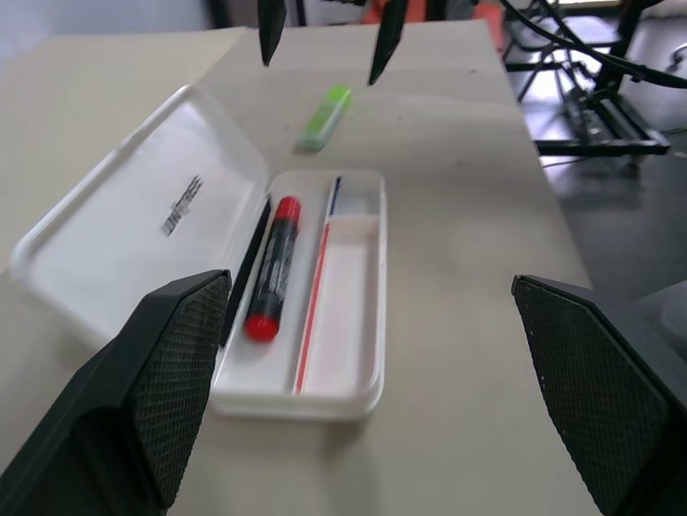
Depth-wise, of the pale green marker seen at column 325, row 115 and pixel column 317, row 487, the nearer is pixel column 317, row 487.
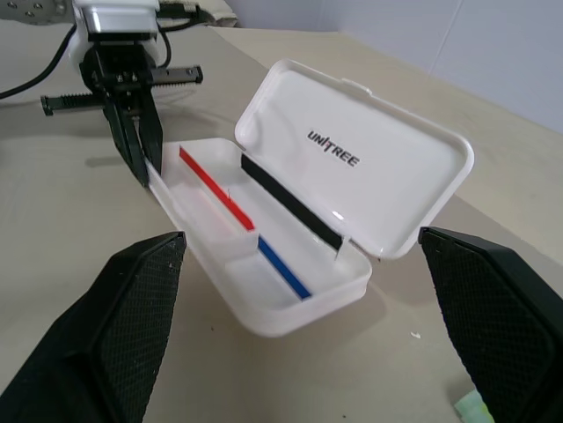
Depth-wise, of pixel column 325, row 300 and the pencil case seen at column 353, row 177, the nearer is pixel column 325, row 300.
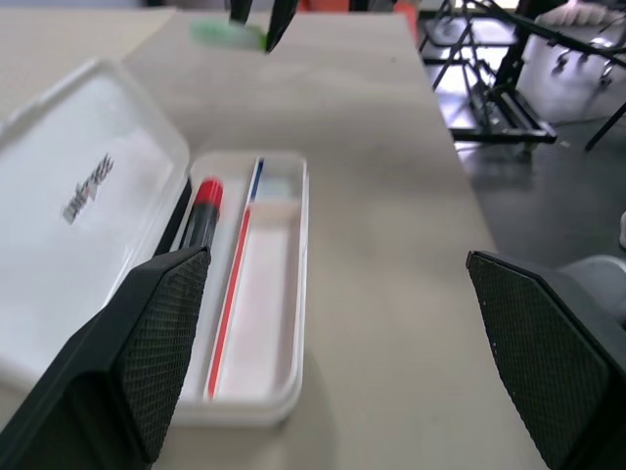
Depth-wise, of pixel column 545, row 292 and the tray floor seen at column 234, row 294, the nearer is pixel column 545, row 292.
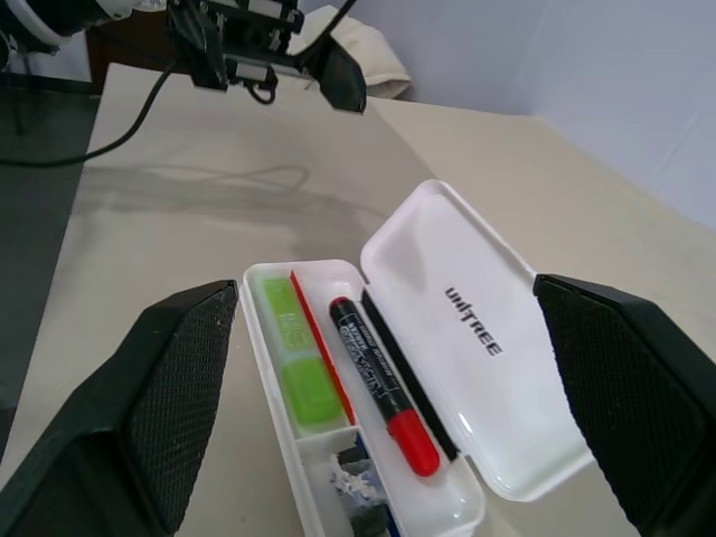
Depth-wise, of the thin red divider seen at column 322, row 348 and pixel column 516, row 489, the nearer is pixel column 516, row 489.
